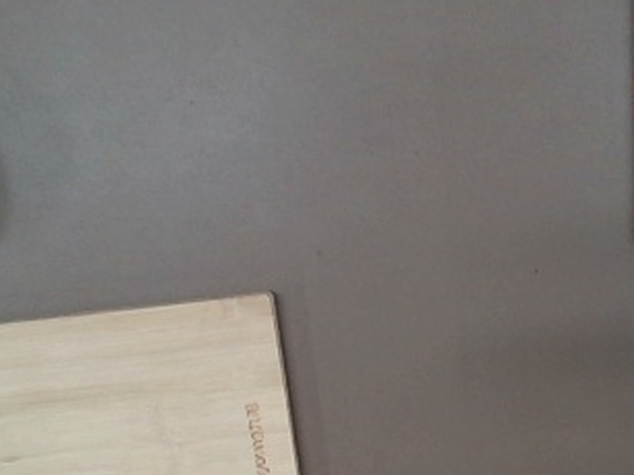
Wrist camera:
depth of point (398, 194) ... 60.5 cm
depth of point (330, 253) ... 61.3 cm
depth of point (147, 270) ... 62.7 cm
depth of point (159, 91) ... 61.3 cm
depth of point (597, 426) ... 60.6 cm
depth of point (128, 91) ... 61.6 cm
